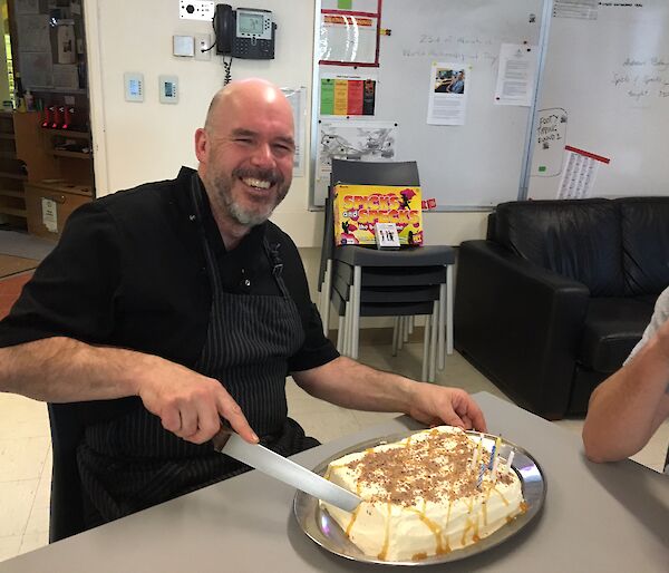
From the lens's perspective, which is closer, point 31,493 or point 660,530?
point 660,530

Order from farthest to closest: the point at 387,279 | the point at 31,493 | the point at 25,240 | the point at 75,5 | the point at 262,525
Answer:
the point at 25,240, the point at 75,5, the point at 387,279, the point at 31,493, the point at 262,525

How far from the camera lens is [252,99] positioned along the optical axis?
1.27 metres

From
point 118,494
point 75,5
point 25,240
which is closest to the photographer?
point 118,494

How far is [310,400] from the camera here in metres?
2.79

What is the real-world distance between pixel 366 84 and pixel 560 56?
3.43 feet

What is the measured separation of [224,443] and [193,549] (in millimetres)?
132

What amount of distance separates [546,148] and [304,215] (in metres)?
1.36

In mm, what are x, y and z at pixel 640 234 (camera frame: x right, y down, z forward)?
(1606, -272, 3246)

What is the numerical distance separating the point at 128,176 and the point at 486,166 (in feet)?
5.99

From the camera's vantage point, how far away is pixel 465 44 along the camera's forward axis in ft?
10.2

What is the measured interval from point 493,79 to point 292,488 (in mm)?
2785

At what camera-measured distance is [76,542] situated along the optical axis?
77cm

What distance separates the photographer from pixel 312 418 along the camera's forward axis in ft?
8.60

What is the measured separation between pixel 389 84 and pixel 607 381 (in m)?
2.34

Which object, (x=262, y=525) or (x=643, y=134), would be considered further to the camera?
(x=643, y=134)

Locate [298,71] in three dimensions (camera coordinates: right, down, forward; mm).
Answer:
(-173, -1026, 2957)

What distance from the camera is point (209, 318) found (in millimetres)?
1132

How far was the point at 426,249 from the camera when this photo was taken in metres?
2.77

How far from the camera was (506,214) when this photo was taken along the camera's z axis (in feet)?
10.3

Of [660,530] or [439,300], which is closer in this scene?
[660,530]

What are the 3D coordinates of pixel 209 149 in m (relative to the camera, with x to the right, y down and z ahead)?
(-0.26, -0.29, 1.31)

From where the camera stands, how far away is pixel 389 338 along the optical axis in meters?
3.56
